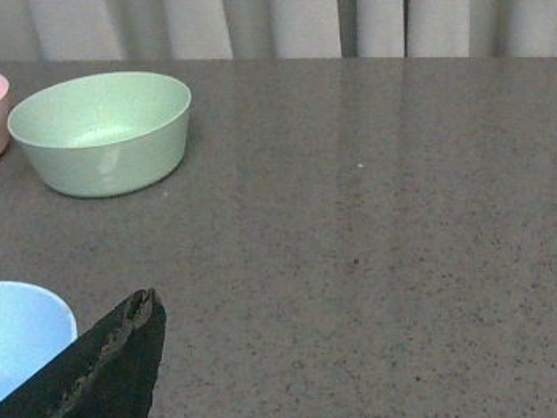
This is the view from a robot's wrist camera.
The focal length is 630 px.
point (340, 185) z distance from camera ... 42.1 centimetres
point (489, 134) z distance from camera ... 46.9 centimetres
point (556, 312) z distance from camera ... 30.9 centimetres
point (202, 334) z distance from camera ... 31.6 centimetres
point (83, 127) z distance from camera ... 48.6 centimetres
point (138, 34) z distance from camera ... 65.4 centimetres
